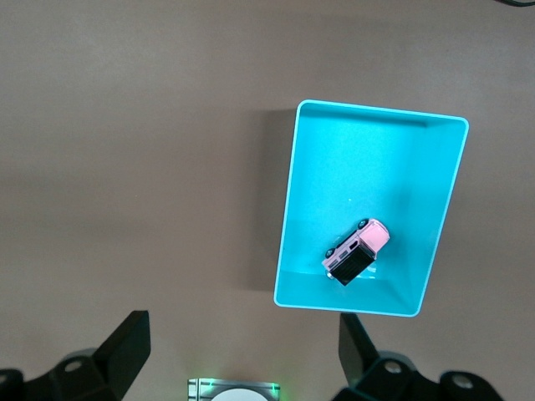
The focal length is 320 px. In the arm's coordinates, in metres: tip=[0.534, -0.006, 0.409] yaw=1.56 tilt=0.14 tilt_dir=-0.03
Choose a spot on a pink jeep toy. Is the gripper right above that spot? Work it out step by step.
Pink jeep toy: pixel (346, 261)
Going straight down, the gripper lands at: (261, 177)
Gap right in the picture: about 0.140 m
Gap up in the picture: about -0.134 m
Picture right, in the arm's axes = (cos(yaw), sin(yaw)) = (cos(1.56), sin(1.56)) = (0.011, 1.000)
Picture up, in the arm's axes = (-sin(yaw), cos(yaw)) = (-1.000, 0.011)
Move = gap right * picture right + gap up * picture up = 0.140 * (0.011, 1.000) + (-0.134) * (-1.000, 0.011) = (0.136, 0.139) m
Target = tip + move = (0.534, -0.006) + (0.136, 0.139) = (0.670, 0.133) m
Length of the move = sqrt(0.136^2 + 0.139^2) = 0.194 m
Lined up (within 0.02 m)? 0.194 >= 0.02, so no
